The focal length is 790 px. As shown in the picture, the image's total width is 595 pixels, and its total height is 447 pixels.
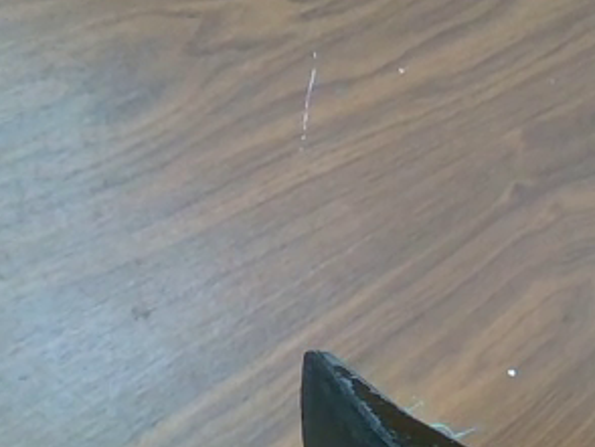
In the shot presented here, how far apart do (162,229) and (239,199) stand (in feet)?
0.13

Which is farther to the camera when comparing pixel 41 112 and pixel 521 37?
pixel 521 37

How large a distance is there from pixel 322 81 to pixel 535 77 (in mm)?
147

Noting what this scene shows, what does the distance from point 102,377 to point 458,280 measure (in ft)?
0.65

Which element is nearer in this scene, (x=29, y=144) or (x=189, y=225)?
(x=29, y=144)

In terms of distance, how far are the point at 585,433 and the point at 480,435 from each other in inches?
3.57

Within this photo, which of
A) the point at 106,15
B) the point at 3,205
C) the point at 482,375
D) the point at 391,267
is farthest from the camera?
the point at 482,375

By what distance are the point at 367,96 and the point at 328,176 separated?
0.04 meters

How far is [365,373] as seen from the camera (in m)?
0.38

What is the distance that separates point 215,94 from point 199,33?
0.03 metres

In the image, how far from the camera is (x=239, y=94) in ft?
1.10

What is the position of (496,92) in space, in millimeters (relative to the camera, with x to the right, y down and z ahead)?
(102, -69, 431)

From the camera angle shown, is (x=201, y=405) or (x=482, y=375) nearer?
(x=201, y=405)

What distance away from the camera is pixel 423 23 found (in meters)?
0.40

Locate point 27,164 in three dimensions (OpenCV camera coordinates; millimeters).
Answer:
(-99, -22, 279)

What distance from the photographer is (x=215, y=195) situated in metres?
0.33

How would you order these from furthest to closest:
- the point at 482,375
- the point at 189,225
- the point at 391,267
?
1. the point at 482,375
2. the point at 391,267
3. the point at 189,225

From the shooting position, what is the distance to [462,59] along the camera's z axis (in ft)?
1.36

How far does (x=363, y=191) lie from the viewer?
1.236 feet

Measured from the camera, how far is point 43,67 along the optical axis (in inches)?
11.10

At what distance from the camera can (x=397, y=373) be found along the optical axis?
39.3cm

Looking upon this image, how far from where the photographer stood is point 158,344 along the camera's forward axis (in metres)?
0.31

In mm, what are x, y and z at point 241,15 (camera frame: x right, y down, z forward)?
(-24, -88, 334)
